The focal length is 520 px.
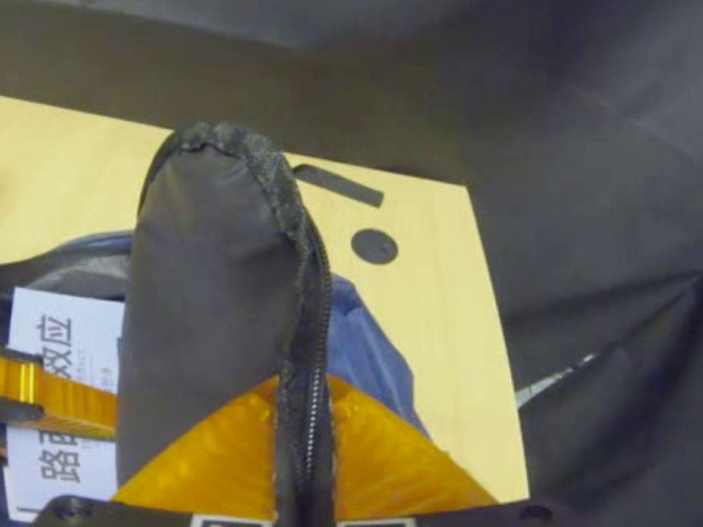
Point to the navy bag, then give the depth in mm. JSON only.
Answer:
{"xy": [373, 357], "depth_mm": 437}

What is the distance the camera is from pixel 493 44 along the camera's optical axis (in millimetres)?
500

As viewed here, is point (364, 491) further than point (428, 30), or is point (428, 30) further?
point (428, 30)

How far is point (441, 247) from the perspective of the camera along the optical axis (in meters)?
0.630

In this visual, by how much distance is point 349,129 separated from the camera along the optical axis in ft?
2.079

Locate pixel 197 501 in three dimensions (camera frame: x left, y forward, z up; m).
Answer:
(0.028, 0.088, -0.054)

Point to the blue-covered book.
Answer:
(66, 327)

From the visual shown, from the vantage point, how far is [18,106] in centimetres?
61.8

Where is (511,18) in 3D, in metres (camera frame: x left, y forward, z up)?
(-0.175, 0.468, 0.283)

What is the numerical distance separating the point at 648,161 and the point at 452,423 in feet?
1.448

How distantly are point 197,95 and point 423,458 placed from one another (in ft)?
1.988

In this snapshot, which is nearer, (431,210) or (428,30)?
(428,30)

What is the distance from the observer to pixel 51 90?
0.605 meters

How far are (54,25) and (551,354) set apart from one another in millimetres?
1018

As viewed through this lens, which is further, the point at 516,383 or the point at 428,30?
the point at 516,383

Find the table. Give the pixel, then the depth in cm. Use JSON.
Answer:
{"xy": [450, 343], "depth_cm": 53.1}

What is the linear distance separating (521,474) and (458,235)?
34.8cm

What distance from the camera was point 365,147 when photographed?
65.9cm

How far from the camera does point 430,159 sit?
0.667 m

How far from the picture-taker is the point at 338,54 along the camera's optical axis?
53.1 centimetres
